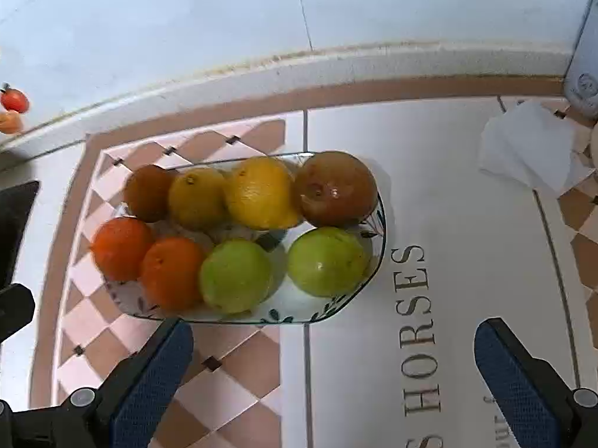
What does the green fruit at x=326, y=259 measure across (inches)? 2.2 inches
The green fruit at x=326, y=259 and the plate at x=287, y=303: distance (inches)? 2.4 inches
